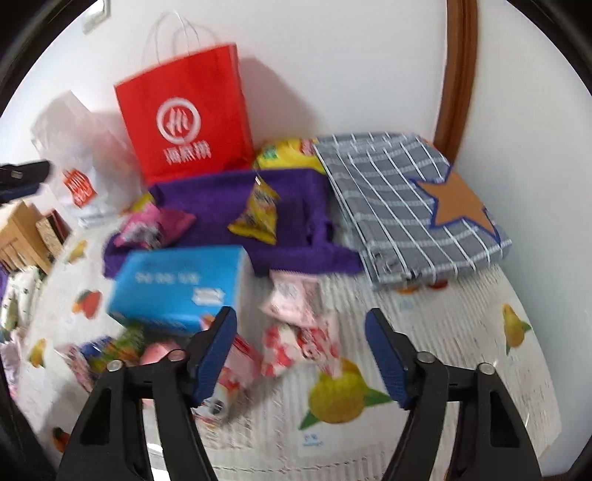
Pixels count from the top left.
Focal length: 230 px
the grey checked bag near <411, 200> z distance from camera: 327 mm.
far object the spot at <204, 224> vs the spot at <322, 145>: The spot at <322, 145>.
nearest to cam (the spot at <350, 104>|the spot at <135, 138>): The spot at <135, 138>.
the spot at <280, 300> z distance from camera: 213 mm.
